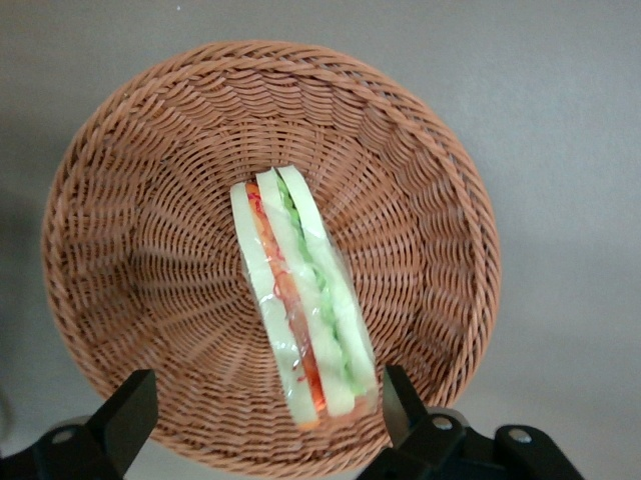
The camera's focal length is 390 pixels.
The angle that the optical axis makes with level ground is 76°.
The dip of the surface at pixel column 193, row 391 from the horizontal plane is 57°.
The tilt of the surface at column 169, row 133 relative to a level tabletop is 62°.
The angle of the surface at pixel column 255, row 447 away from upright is 31°.
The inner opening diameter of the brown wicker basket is 271 millimetres.
